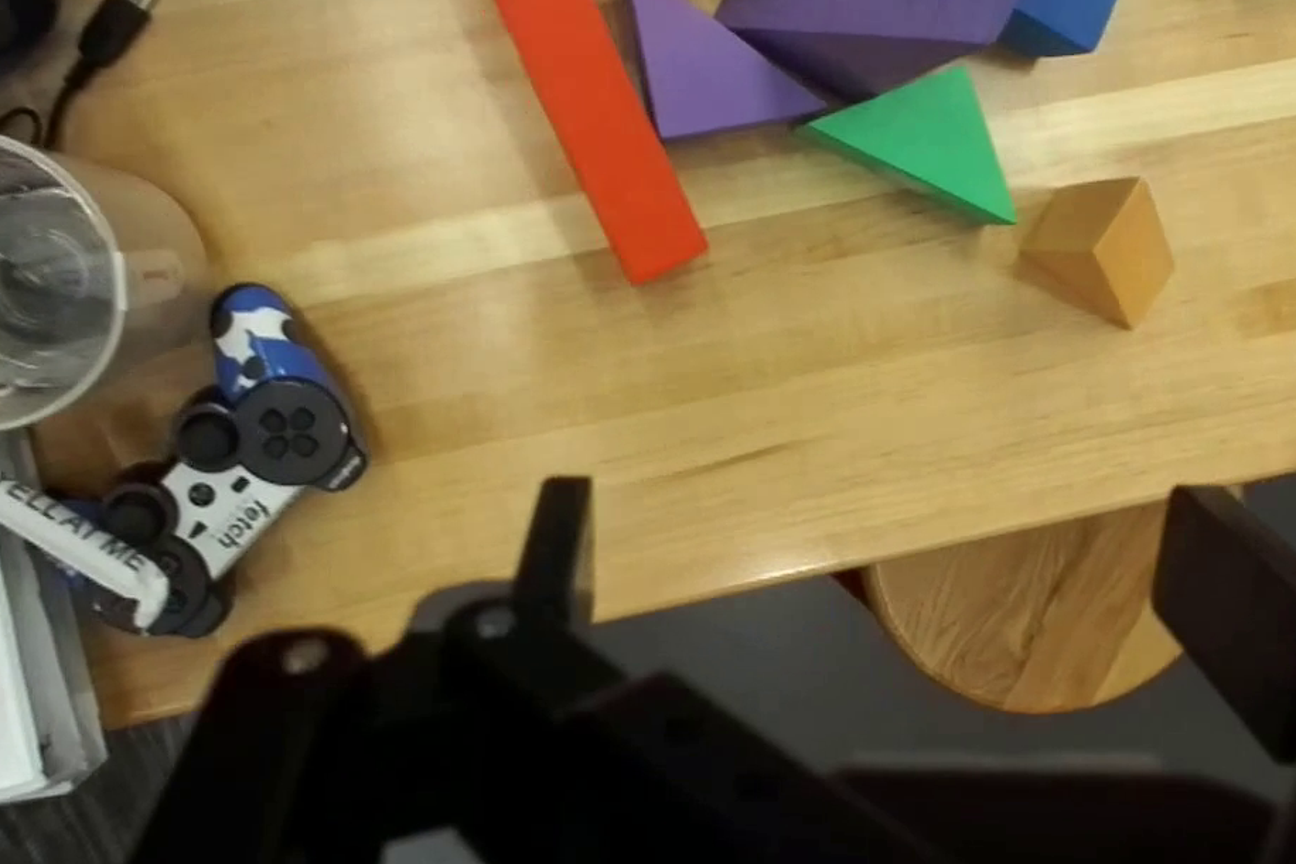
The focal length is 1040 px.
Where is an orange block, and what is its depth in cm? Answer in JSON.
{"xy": [1105, 250], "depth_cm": 43.2}
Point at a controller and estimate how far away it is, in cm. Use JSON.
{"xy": [224, 498], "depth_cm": 43.5}
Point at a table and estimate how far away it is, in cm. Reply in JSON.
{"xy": [773, 390], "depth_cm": 49.7}
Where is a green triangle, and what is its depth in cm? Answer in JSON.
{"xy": [934, 142], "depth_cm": 44.8}
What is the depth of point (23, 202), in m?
0.380
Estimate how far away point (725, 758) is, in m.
0.086
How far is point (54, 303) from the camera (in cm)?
39.5
